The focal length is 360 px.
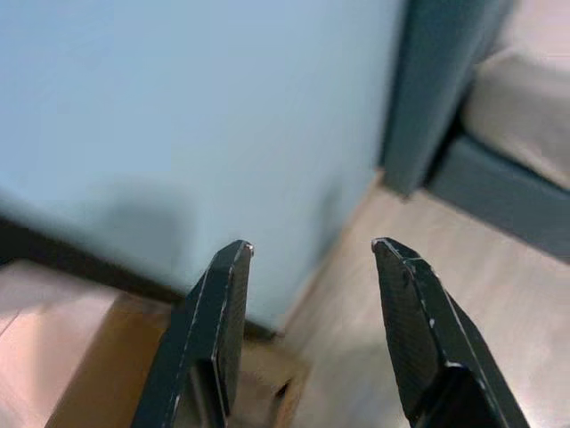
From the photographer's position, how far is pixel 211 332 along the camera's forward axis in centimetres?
7.1

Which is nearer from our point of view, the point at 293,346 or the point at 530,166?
the point at 530,166

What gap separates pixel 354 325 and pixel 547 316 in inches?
14.94

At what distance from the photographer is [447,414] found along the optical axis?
0.224ft

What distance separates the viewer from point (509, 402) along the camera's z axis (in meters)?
0.060

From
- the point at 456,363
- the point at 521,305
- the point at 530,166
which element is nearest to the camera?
the point at 456,363

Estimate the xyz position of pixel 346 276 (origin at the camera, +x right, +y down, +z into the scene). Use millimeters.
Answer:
(136, 143, 837)

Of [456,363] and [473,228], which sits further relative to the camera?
[473,228]

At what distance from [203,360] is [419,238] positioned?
828mm

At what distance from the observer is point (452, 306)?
2.94 inches

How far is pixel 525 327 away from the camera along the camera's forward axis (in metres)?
0.713

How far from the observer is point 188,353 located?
6.7 cm

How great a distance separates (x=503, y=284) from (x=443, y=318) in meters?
0.818

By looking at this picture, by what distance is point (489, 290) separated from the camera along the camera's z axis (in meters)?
0.762

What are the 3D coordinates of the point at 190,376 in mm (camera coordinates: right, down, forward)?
(-17, 28, 64)

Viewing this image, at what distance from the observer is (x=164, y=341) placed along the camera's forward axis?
0.070 meters

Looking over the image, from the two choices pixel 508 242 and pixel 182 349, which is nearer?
pixel 182 349

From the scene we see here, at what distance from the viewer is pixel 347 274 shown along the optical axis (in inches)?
33.02

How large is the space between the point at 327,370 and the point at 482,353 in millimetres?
787

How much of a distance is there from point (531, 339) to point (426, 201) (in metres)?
0.344

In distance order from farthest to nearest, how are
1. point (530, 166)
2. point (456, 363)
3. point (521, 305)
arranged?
1. point (521, 305)
2. point (530, 166)
3. point (456, 363)

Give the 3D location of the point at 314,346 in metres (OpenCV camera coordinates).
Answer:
(0.060, 0.292, 0.807)

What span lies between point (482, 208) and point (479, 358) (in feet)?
2.649
